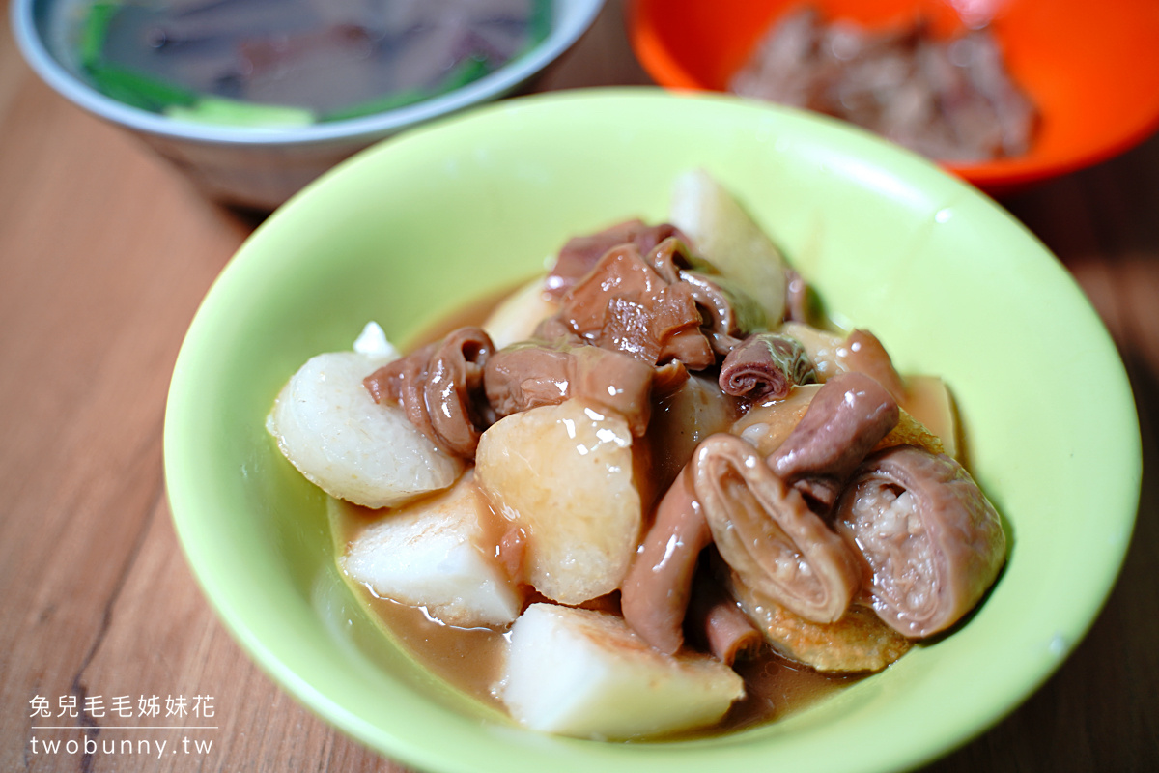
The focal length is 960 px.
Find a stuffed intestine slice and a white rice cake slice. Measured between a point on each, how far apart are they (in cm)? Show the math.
Stuffed intestine slice: pixel (921, 538), depth ≈ 15.8 cm
White rice cake slice: pixel (607, 678), depth ≈ 15.0 cm
Gap in the image plane ≈ 5.6 cm
Depth gap = 15.8 − 15.0 = 0.8 cm
Total distance = √(gap in the image plane² + depth gap²) = √(5.6² + 0.8²) = 5.7 cm
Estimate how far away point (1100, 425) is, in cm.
16.3
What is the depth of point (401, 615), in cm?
17.8
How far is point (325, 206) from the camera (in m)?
0.207
